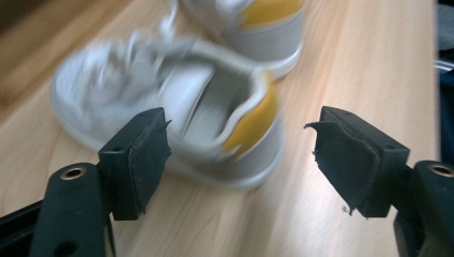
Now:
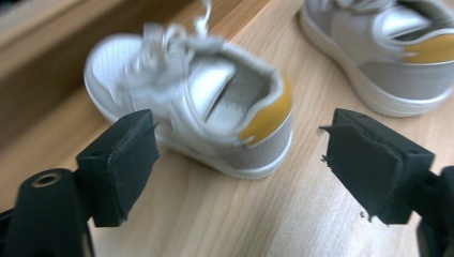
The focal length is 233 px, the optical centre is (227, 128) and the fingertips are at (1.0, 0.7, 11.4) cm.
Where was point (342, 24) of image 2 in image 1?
[201, 0]
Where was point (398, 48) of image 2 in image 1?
[232, 18]
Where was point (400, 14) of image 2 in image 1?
out of view
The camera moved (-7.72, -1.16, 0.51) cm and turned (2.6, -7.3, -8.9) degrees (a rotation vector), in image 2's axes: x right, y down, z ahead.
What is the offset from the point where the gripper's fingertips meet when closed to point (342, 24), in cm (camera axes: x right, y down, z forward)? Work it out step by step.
Match in image 1: (201, 0)
Lens distortion: small
With the camera's turn undone = (201, 0) rotated by (-2.6, 7.3, 8.9) degrees = (250, 13)
Disparity in x = 250 - 342 = -92 px
Pixels from centre = 250 - 227 = 23 px
Depth = (focal length × move right - pixels from centre × move ahead) / disparity = (233 × (-7.72) - 23 × 0.51) / (-92) = (-1798.76 - 11.73) / (-92) = -1810.49 / (-92) = 19.7 cm
Right of the camera = (x - centre x) × depth / focal length = (342 - 227) × 19.7 / 233 = 9.7 cm
Down from the camera = (y - centre y) × depth / focal length = (24 - 128) × 19.7 / 233 = -8.8 cm
From the fingertips = (right, down, depth) - fingertips = (9.7, -8.8, 19.7) - (1.0, 0.7, 11.4) = (8.7, -9.5, 8.3) cm
Between the fingers? no
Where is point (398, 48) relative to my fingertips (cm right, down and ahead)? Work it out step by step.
Match in image 1: (232, 18)
Lens distortion: small
With the camera's turn undone = (232, 18) rotated by (-2.6, 7.3, 8.9) degrees = (278, 33)
Disparity in x = 278 - 398 = -120 px
Pixels from centre = 278 - 227 = 51 px
Depth = (focal length × move right - pixels from centre × move ahead) / disparity = (233 × (-7.72) - 51 × 0.51) / (-120) = (-1798.76 - 26.01) / (-120) = -1824.77 / (-120) = 15.2 cm
Right of the camera ≈ 11.3 cm
Down from the camera ≈ -5.3 cm
From the fingertips = (right, down, depth) - fingertips = (11.3, -5.3, 15.2) - (1.0, 0.7, 11.4) = (10.3, -6.0, 3.8) cm
Between the fingers? no
